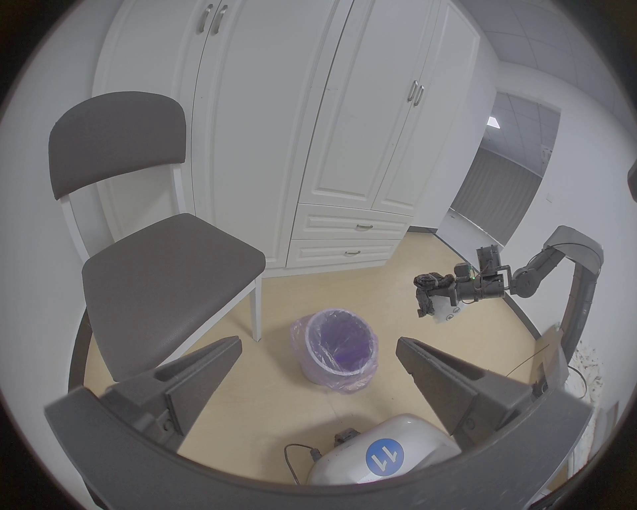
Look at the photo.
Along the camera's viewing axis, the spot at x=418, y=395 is 564 mm out.
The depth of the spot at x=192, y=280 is 291 mm.
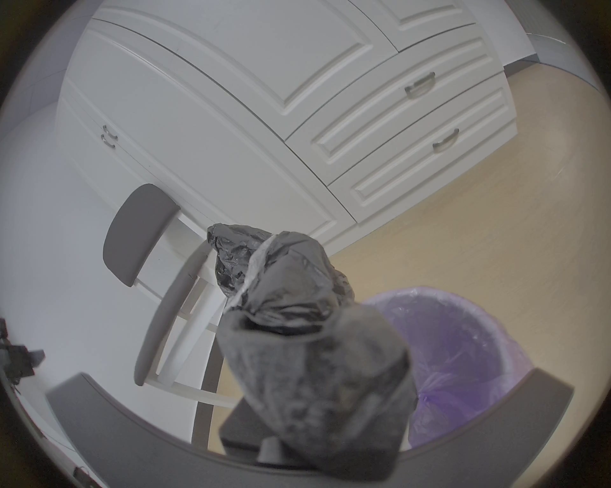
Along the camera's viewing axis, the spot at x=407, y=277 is 411 mm out.
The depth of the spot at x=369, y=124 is 361 mm.
